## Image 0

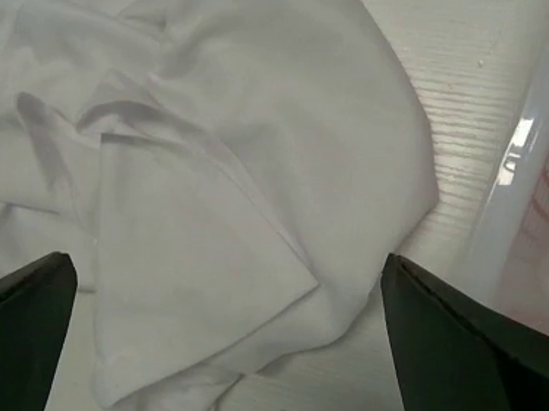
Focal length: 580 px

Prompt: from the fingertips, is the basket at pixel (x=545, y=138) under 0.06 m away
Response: No

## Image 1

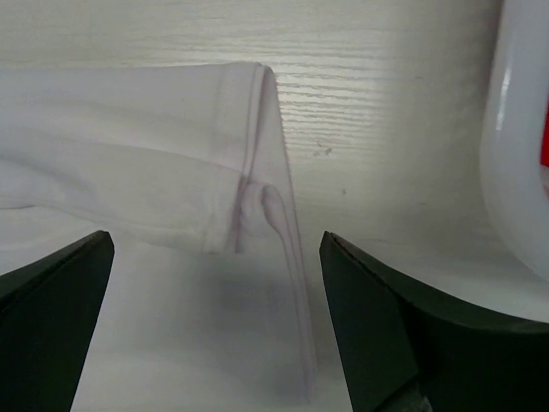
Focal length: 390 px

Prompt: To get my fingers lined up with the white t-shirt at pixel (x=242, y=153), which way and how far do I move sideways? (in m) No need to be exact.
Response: It's 0.01 m to the right.

